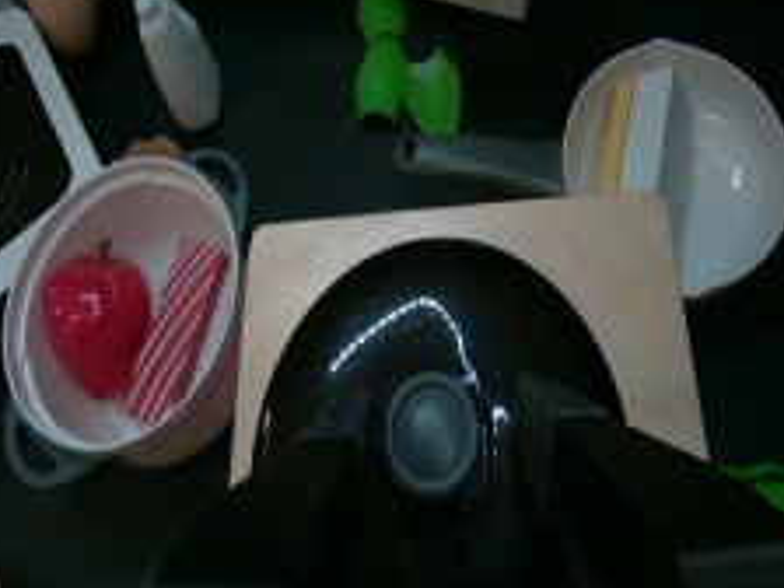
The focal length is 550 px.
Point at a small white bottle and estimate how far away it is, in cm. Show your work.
Location: (180, 54)
Opposite edges: (150, 68), (203, 41)
Size in pixels = sqrt((203 - 150)^2 + (68 - 41)^2) = 59 px
Actual size: about 3.3 cm
Depth = focal length * actual size / size in pixels = 550 * 3.3 / 59 = 30.8 cm
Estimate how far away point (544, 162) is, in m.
0.30
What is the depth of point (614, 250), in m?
0.19
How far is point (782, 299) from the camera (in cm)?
28.3
